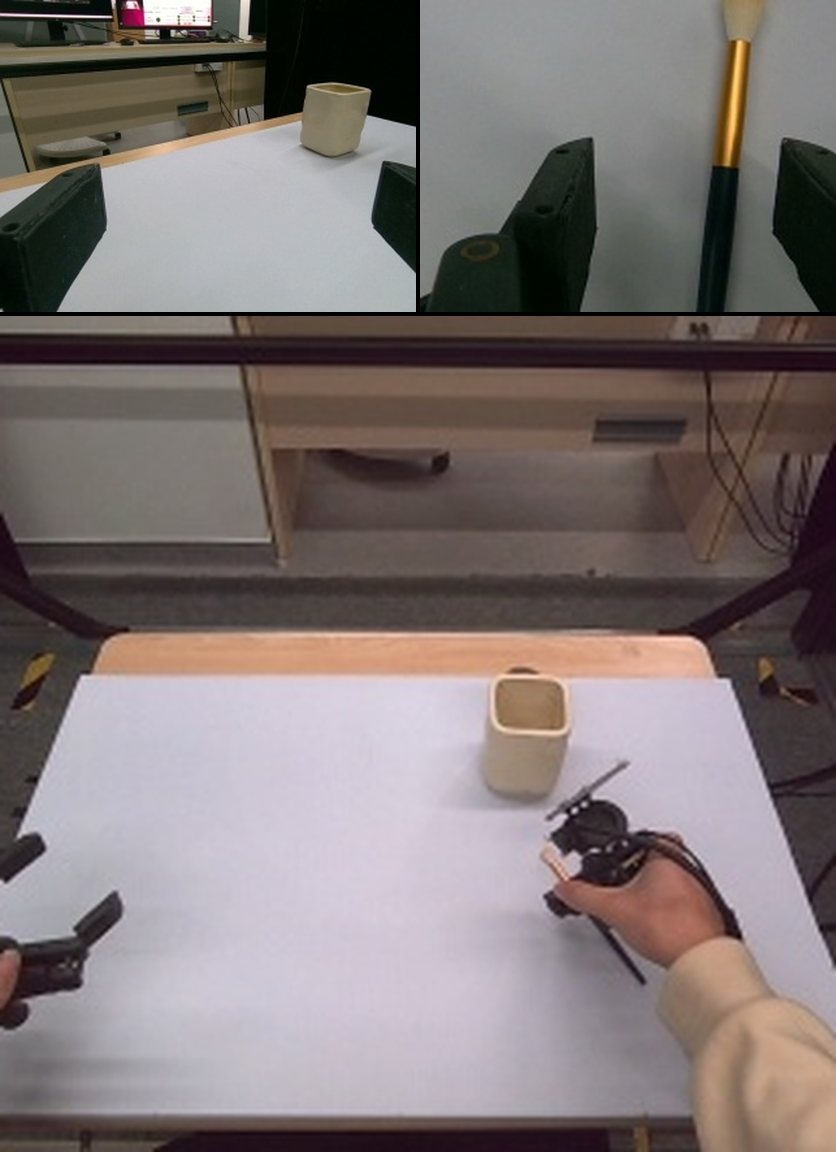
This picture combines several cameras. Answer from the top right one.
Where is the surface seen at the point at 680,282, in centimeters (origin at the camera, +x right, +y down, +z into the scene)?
(1.5, 3.6, 12.5)

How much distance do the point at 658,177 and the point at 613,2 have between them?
0.171ft

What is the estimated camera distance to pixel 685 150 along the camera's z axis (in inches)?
4.96

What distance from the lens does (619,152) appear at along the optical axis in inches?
4.99

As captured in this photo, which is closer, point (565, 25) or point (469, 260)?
point (469, 260)

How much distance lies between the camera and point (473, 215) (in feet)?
0.422

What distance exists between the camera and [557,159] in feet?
0.293

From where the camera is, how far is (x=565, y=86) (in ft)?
0.419

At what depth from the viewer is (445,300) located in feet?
0.189

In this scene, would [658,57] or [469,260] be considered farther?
[658,57]

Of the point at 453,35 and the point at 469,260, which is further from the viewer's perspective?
the point at 453,35

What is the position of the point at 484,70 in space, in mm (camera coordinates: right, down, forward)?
(-42, -25, 129)

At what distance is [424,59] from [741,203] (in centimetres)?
10.0

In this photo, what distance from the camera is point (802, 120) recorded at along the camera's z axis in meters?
0.124

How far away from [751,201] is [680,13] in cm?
5.8

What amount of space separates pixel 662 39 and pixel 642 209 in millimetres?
49

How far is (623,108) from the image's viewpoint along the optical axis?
0.416ft

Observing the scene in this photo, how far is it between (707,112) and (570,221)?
6.5 centimetres

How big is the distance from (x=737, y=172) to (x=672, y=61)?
0.121 feet

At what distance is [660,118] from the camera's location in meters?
0.126

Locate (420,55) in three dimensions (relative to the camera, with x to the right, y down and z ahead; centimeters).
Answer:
(-6.0, -2.9, 13.0)
